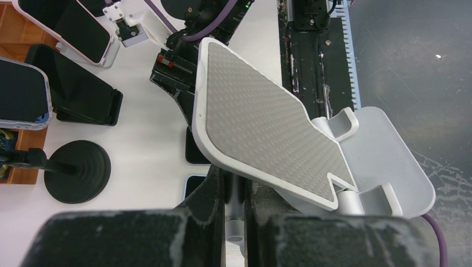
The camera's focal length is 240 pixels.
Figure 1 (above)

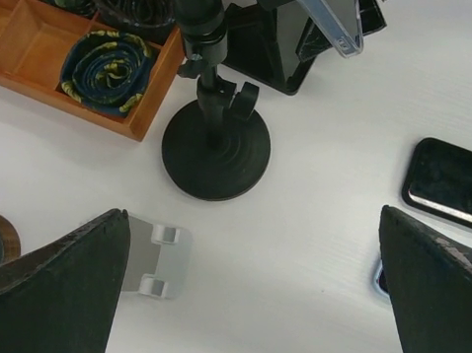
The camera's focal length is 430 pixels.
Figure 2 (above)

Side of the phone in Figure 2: right.
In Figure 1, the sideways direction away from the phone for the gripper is right.
